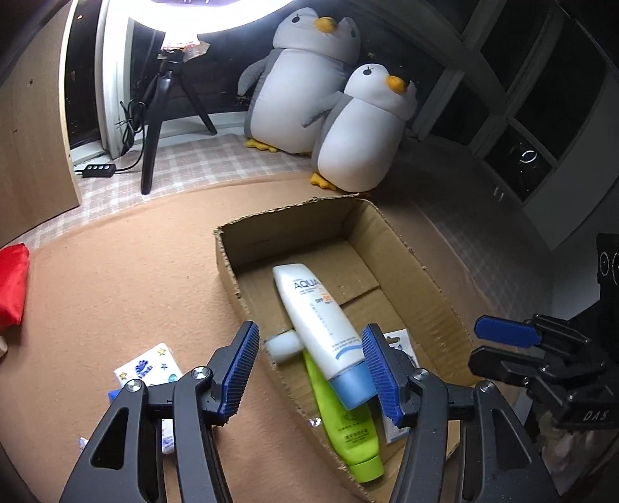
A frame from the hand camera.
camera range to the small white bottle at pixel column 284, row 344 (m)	0.193
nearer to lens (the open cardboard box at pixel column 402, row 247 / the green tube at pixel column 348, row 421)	green tube
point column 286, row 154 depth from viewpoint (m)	0.385
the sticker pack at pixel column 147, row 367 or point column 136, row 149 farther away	point column 136, row 149
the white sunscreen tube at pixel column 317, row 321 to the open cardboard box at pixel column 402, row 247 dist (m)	0.121
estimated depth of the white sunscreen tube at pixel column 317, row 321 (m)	0.186
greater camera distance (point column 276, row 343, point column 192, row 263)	point column 192, row 263
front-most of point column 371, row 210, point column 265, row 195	point column 371, row 210
